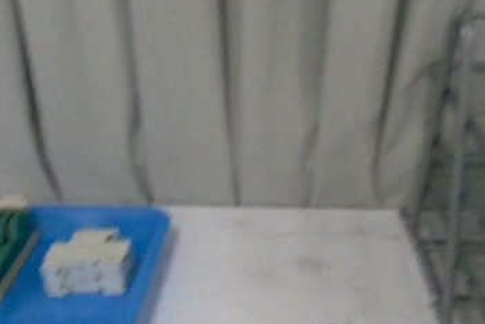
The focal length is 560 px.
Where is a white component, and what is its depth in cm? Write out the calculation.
Position in the image: (89, 264)
Edge pixels: (42, 264), (132, 260)
Size in pixels = sqrt((132 - 42)^2 + (264 - 260)^2) = 90 px
Physical size: about 8.2 cm
Distance from the camera = focal length * physical size / size in pixels = 560 * 8.2 / 90 = 51.0 cm
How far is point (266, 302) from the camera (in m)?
0.538
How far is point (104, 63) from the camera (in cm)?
58.2
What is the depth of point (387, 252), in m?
0.609
